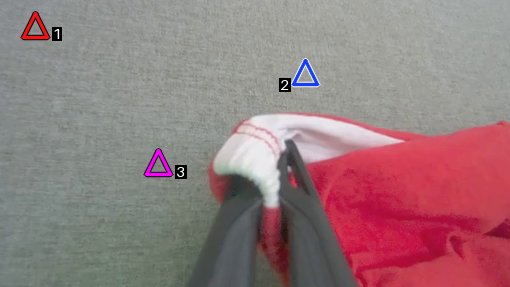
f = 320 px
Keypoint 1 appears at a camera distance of 0.143 m.
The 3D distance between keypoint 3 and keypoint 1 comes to 0.090 m.
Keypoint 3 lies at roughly 0.134 m from the camera.
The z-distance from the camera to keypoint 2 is 0.172 m.
